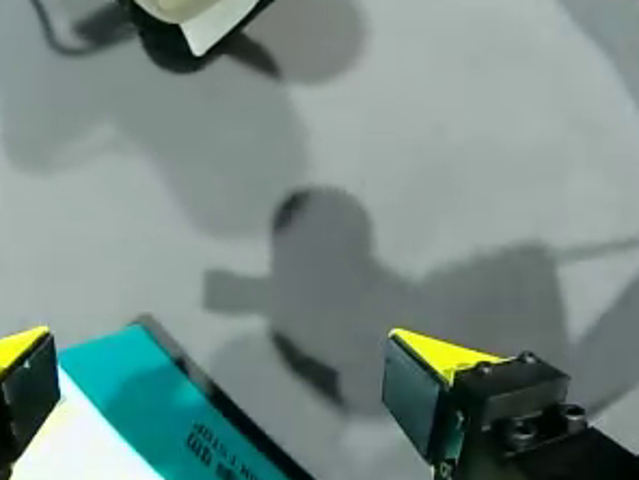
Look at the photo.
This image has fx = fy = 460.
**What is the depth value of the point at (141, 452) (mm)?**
Depth: 186mm.

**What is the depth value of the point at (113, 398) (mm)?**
Depth: 206mm.

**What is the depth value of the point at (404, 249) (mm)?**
Depth: 337mm.

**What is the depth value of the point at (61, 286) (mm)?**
Depth: 316mm.

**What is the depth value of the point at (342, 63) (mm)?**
Depth: 341mm.

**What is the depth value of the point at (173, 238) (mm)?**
Depth: 325mm.

